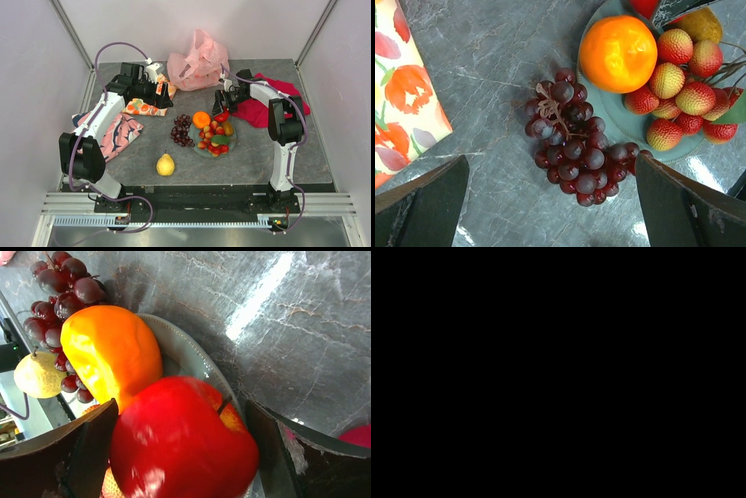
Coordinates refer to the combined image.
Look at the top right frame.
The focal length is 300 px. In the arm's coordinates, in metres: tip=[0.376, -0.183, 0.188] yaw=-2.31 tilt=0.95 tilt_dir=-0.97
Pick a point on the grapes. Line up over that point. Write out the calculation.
Grapes: at (572, 143)
Going straight down, the gripper lands at: (502, 147)
Gap right in the picture ≈ 0.060 m
Gap up in the picture ≈ 0.005 m
Picture right, in the arm's axes = (cos(yaw), sin(yaw)) = (cos(-2.31), sin(-2.31)) = (-0.674, -0.739)
Picture up, in the arm's axes = (-sin(yaw), cos(yaw)) = (0.739, -0.674)
Move = gap right * picture right + gap up * picture up = 0.060 * (-0.674, -0.739) + 0.005 * (0.739, -0.674) = (-0.037, -0.048) m
New position = tip + move = (0.376, -0.183) + (-0.037, -0.048) = (0.339, -0.231) m
Length of the move = sqrt((-0.037)^2 + (-0.048)^2) = 0.061 m
Lined up before the move (within 0.02 m)? 0.061 >= 0.02, so no
